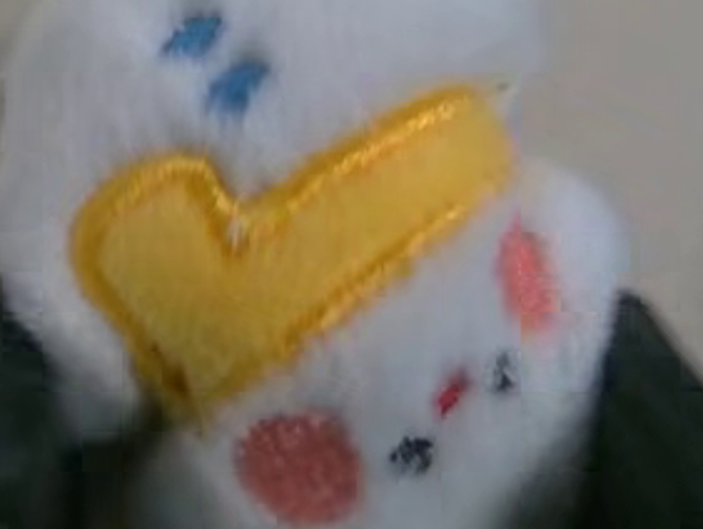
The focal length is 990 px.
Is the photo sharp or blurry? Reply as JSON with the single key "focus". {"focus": "blurry"}
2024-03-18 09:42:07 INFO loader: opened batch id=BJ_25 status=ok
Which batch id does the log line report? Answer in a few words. BJ_25
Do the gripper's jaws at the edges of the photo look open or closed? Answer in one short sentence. The jaws look open, with a wide gap between them.
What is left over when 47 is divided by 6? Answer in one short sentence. The remainder is 5.
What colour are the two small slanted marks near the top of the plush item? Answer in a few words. Blue
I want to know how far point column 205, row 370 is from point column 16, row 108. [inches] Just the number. 1.1
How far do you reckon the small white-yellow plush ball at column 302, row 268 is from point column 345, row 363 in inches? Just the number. 0.3
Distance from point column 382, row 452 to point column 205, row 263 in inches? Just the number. 0.8
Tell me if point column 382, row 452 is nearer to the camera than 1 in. No.
